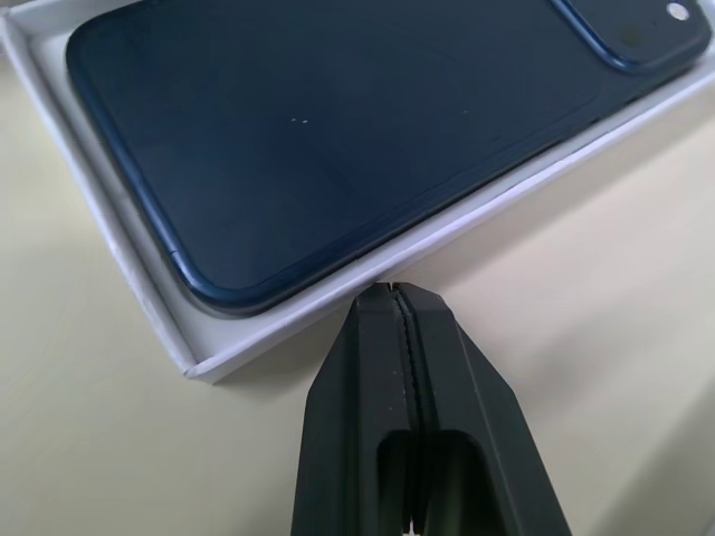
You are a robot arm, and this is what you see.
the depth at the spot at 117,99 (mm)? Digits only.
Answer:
99
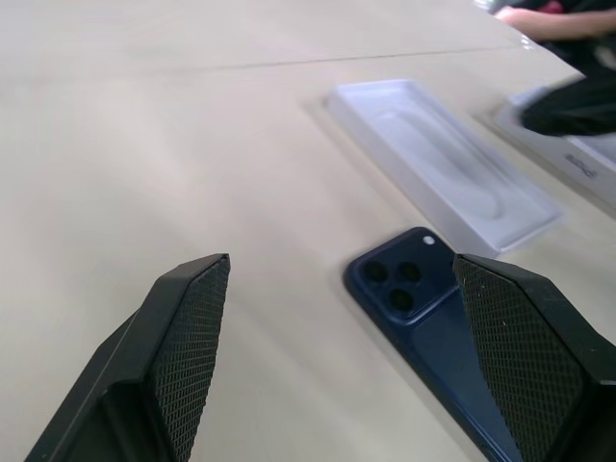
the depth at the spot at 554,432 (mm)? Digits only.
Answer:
63
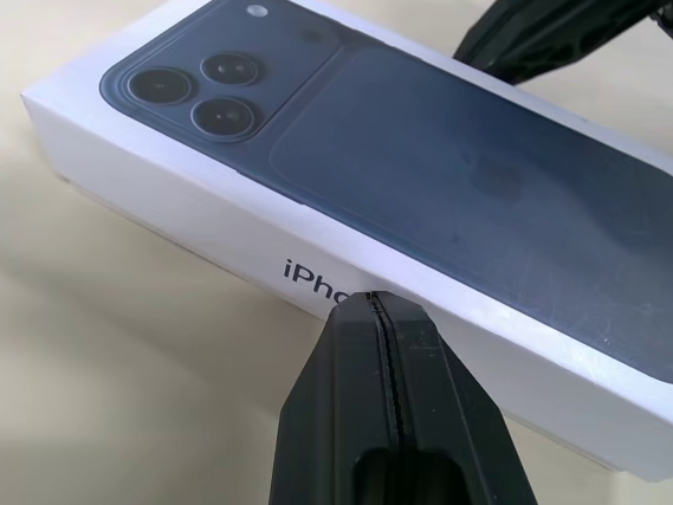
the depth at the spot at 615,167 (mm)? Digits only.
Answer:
131
